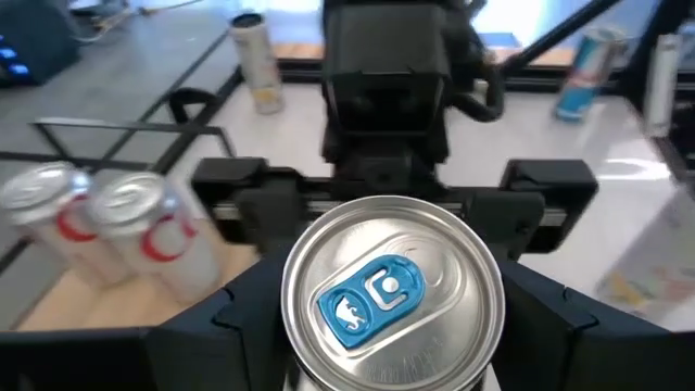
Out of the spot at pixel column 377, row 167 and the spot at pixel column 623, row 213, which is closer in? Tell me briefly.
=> The spot at pixel column 377, row 167 is in front.
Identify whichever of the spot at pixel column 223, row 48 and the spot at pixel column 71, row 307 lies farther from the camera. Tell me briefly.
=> The spot at pixel column 223, row 48, I'd say.
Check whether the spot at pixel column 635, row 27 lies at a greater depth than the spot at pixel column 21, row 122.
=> Nope.
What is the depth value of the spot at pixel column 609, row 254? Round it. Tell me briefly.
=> Estimated at 39 cm.
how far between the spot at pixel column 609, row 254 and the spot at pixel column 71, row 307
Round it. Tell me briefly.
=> I get 58 cm.
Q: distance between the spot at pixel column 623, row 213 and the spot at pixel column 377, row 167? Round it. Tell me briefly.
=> Around 43 cm, point to point.
